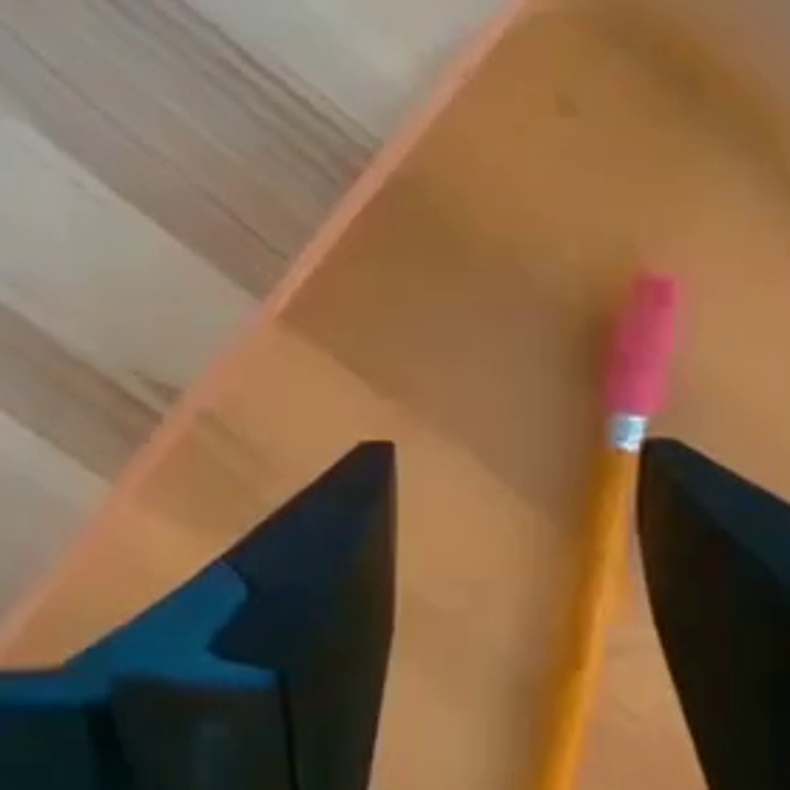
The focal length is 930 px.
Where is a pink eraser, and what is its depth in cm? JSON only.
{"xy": [646, 331], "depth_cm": 17.3}
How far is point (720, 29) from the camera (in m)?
0.140
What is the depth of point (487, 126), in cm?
16.0
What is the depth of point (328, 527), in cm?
8.0
